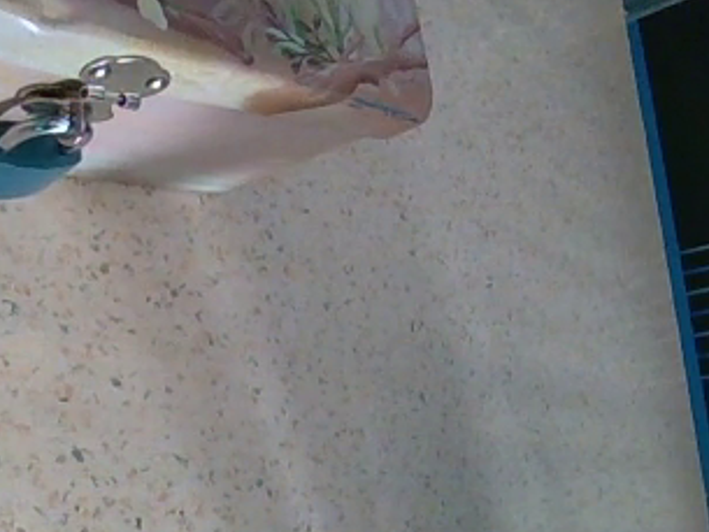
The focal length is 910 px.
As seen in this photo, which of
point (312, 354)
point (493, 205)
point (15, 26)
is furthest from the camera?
point (493, 205)

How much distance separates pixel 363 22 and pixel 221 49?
6.9 cm

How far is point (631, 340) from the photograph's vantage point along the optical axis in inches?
25.31

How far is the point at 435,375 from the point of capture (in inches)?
16.51

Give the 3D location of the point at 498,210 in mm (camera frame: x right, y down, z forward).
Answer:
(79, -30, 515)

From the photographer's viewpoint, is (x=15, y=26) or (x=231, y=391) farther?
(x=231, y=391)

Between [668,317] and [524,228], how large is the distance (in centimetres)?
24.0

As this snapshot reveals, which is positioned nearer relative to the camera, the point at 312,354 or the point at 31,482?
the point at 31,482

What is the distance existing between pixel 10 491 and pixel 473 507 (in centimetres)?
24.5

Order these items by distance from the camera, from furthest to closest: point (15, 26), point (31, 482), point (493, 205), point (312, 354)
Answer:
point (493, 205)
point (312, 354)
point (31, 482)
point (15, 26)

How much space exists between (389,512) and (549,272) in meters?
0.236

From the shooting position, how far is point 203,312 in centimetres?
30.5

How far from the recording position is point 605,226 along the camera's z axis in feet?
2.150

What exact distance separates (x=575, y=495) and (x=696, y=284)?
36.2 centimetres

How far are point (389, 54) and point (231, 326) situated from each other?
107 mm

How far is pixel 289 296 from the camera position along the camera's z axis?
34.5cm

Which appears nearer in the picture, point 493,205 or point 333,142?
point 333,142

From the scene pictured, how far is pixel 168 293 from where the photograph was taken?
293 millimetres

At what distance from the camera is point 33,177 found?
21.7 centimetres

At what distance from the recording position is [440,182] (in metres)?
0.468

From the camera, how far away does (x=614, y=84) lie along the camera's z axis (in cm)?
74.7

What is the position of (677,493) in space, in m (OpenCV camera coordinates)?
(0.224, 0.160, 0.650)

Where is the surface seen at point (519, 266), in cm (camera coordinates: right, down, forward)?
(9.1, 0.1, 52.0)
